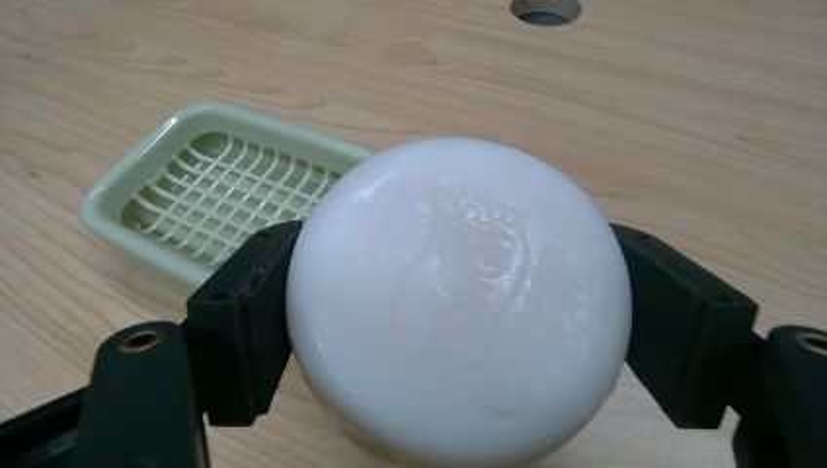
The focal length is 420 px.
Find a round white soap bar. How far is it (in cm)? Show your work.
Location: (461, 297)
Edge pixels: (287, 302), (629, 302)
Span in pixels = 629 - 287 = 342 px
Real span ≈ 6.1 cm
Distance from the camera = focal length × real span / span in pixels = 420 × 6.1 / 342 = 7.5 cm
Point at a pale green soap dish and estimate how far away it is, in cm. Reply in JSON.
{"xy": [231, 172], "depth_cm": 20.7}
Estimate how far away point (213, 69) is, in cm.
28.4
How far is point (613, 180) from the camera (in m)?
0.209
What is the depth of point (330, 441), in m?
0.151
